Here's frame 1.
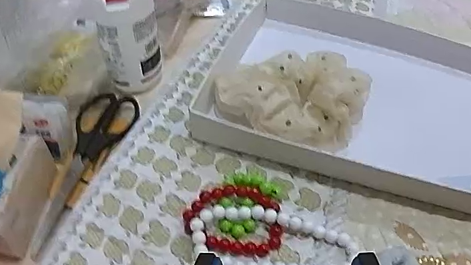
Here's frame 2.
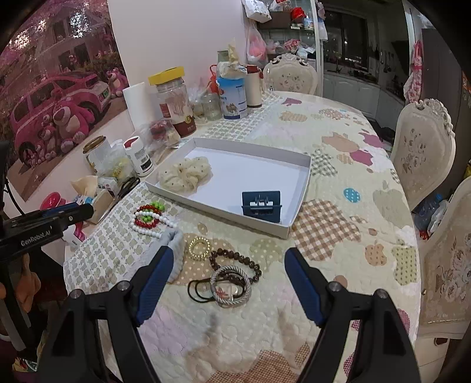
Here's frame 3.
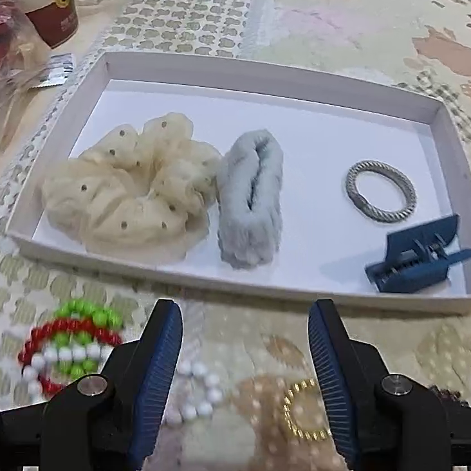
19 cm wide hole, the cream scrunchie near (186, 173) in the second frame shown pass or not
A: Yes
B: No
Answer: A
